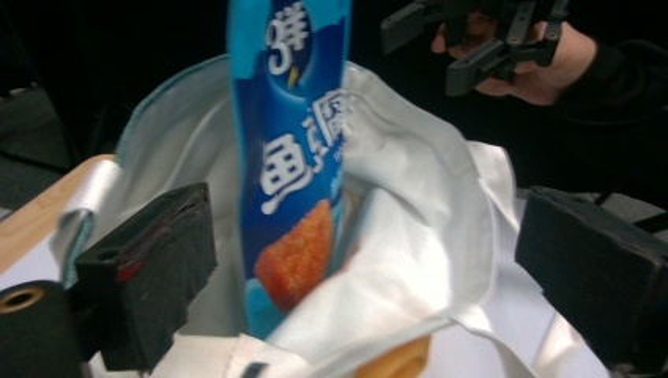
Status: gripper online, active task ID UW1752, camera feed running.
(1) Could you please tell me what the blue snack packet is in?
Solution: The blue snack packet is in an open white bag.
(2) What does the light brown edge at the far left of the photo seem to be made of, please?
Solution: Wood, by its look
(3) Ranking the spot at pixel (382, 88) and the blue snack pouch near (295, 175) by distance from the camera, which comes out farther?
Solution: The spot at pixel (382, 88).
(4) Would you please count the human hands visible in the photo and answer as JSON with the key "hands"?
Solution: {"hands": 1}
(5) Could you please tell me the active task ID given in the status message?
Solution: The active task ID is UW1752.
